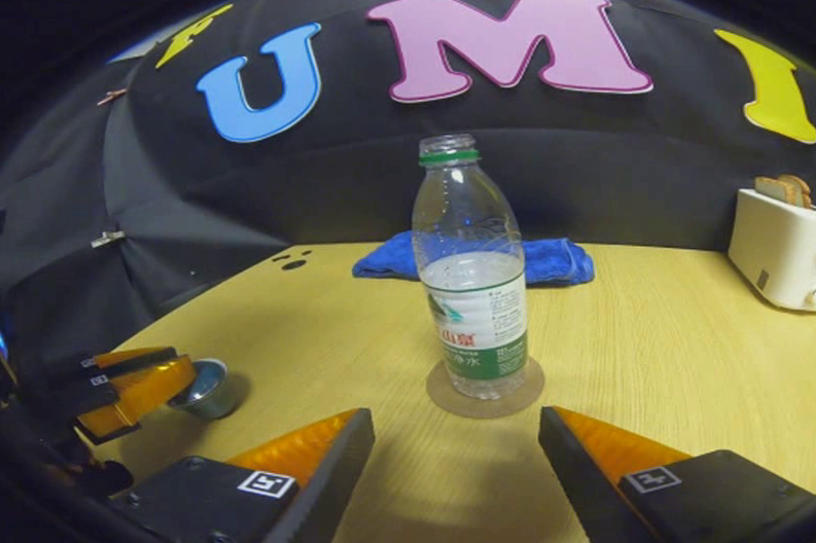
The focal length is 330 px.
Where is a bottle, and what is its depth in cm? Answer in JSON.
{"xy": [466, 240], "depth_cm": 16.7}
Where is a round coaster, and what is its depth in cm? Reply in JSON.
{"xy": [453, 401], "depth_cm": 23.9}
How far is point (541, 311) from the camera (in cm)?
35.8
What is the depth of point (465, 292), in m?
0.18
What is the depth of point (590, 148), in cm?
40.9
